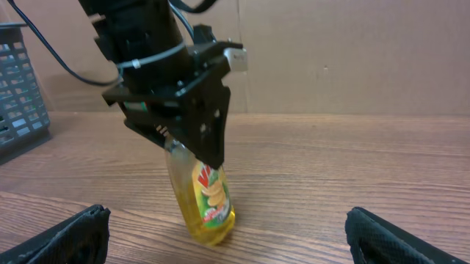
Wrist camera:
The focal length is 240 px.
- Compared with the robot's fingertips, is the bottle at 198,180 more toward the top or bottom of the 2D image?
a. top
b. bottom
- a
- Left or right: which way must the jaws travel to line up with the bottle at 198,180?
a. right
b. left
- b
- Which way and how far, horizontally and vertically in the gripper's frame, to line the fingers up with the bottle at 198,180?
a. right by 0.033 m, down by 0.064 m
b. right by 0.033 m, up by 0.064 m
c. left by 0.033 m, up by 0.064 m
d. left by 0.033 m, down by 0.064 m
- d
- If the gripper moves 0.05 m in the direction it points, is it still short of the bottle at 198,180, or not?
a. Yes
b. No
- a
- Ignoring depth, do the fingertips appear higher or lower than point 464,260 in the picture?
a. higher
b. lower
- a
